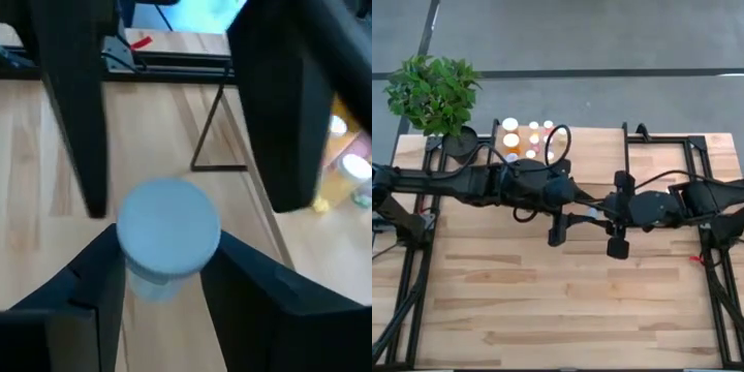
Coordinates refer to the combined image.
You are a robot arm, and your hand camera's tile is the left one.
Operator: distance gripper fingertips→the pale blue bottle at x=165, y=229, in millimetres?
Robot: approximately 26 millimetres
